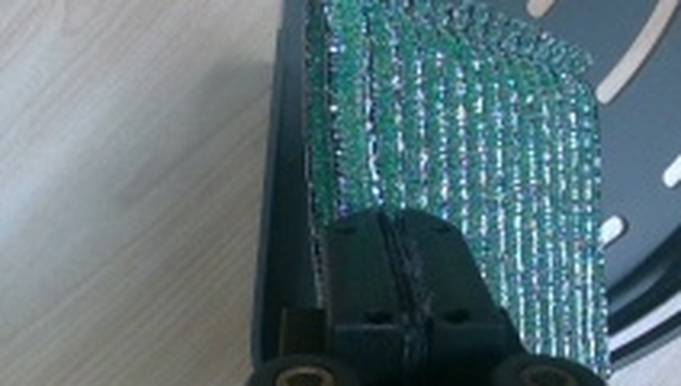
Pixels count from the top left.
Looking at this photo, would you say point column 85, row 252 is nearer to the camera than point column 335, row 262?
Nope.
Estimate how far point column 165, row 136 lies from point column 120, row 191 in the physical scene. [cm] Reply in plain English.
My estimate is 2.5 centimeters.
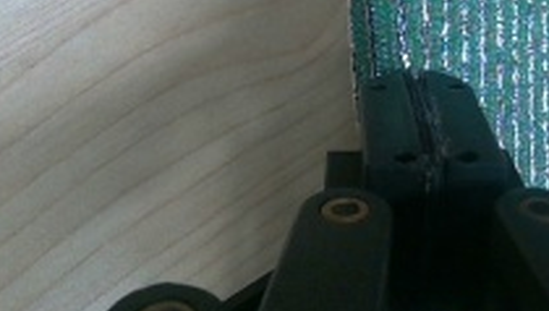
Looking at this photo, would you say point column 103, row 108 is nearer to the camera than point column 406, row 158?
Nope.
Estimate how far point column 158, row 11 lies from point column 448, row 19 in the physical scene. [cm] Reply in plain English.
My estimate is 7.7 centimeters.
